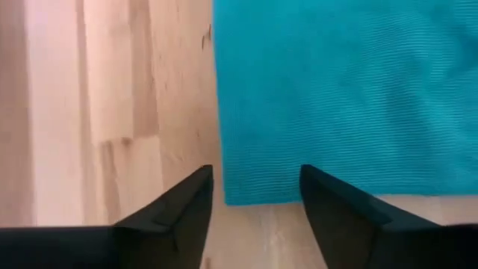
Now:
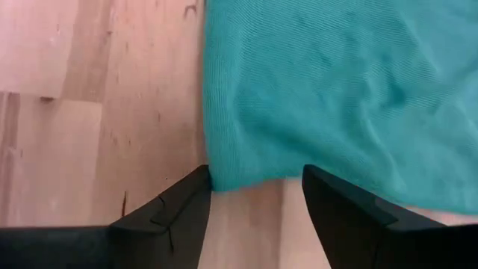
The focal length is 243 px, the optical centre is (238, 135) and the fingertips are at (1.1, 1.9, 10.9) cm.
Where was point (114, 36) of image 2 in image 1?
[156, 81]
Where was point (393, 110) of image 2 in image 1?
[470, 73]
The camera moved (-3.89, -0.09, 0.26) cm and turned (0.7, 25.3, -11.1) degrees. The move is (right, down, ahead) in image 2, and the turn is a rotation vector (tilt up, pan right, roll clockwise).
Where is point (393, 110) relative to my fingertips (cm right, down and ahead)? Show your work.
Same point in image 1: (470, 73)
Lens distortion: small
Corrected for the turn = (470, 73) rotated by (-0.7, -25.3, 11.1) degrees = (324, 117)
Disparity in x = 324 - 393 = -69 px
Pixels from centre = 324 - 238 = 86 px
Depth = (focal length × move right - pixels from centre × move ahead) / disparity = (243 × (-3.89) - 86 × 0.26) / (-69) = (-945.27 - 22.36) / (-69) = -967.63 / (-69) = 14.0 cm
Right of the camera = (x - centre x) × depth / focal length = (393 - 238) × 14.0 / 243 = 8.9 cm
Down from the camera = (y - centre y) × depth / focal length = (110 - 135) × 14.0 / 243 = -1.4 cm
From the fingertips = (right, down, depth) - fingertips = (8.9, -1.4, 14.0) - (1.1, 1.9, 10.9) = (7.8, -3.3, 3.1) cm
Between the fingers? no
